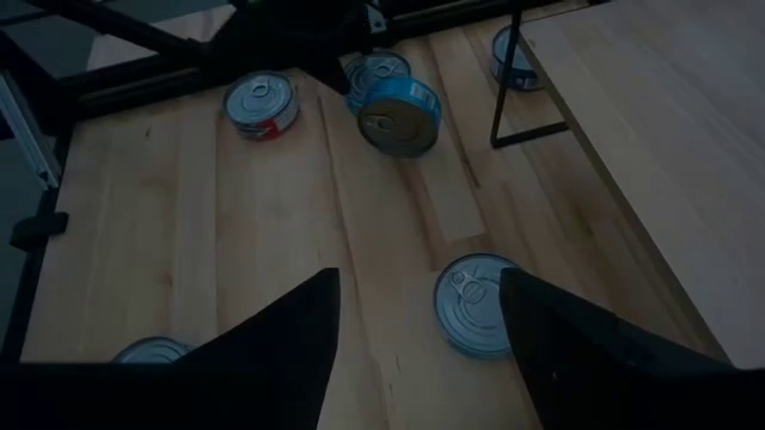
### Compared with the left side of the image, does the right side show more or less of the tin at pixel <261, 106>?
Less

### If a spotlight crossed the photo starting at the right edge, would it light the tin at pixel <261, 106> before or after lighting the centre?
After

